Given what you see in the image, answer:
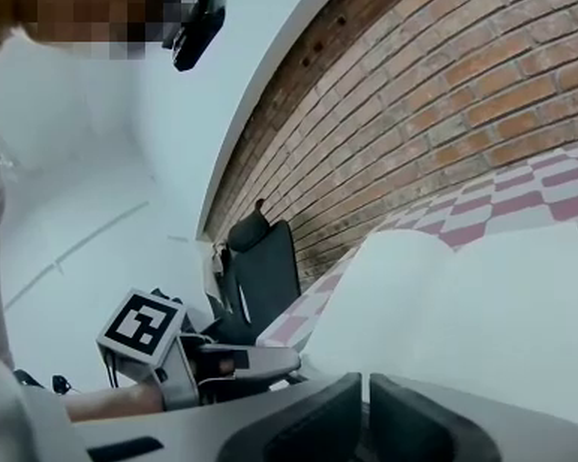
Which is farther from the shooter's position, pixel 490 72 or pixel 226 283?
pixel 226 283

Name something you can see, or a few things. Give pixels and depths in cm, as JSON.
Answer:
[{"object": "notebook", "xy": [482, 313], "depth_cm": 12.2}]

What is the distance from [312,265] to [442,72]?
3.665 ft

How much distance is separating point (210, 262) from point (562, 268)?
1.76 meters

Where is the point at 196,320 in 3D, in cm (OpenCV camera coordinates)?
(-104.8, 94.0, 244.2)

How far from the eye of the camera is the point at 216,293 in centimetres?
160.6

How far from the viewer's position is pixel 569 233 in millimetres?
106

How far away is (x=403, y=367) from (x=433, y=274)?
0.12m

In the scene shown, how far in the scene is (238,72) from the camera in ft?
2.72

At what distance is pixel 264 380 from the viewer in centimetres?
19.5

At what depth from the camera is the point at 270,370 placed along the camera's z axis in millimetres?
197

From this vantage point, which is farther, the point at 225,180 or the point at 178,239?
the point at 178,239

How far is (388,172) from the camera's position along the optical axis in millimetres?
689

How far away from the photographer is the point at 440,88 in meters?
0.46

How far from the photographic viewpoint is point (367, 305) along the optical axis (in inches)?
8.55

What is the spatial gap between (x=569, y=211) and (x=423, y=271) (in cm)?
20.0

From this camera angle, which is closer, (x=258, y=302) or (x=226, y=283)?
(x=258, y=302)

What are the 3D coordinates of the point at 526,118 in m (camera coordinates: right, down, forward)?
(0.513, -0.294, 0.317)
